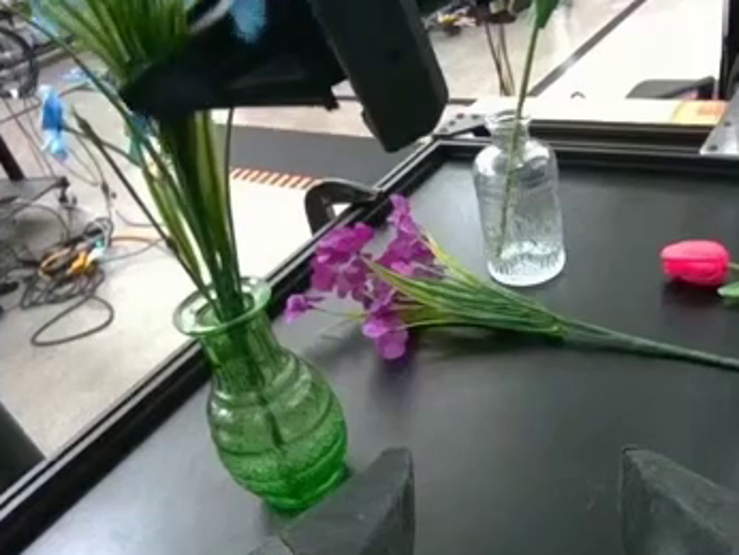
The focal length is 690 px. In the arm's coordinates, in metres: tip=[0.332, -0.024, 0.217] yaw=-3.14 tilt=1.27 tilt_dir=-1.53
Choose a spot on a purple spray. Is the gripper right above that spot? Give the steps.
Purple spray: at (389, 267)
Spot straight below the gripper: below the image
Gap right in the image ≈ -0.087 m
Gap up in the image ≈ 0.395 m
Image right, in the arm's axes = (cos(yaw), sin(yaw)) = (cos(-3.14), sin(-3.14)) = (-1.000, -0.002)
Image up, in the arm's axes = (-sin(yaw), cos(yaw)) = (0.002, -1.000)
Move = gap right × image right + gap up × image up = -0.087 × (-1.000, -0.002) + 0.395 × (0.002, -1.000) = (0.088, -0.395) m
Goal = tip + move = (0.332, -0.024) + (0.088, -0.395) = (0.420, -0.419) m
Distance to move = √(0.088² + (-0.395)²) = 0.405 m
Lined up (within 0.02 m)? 0.405 ≥ 0.02, so no
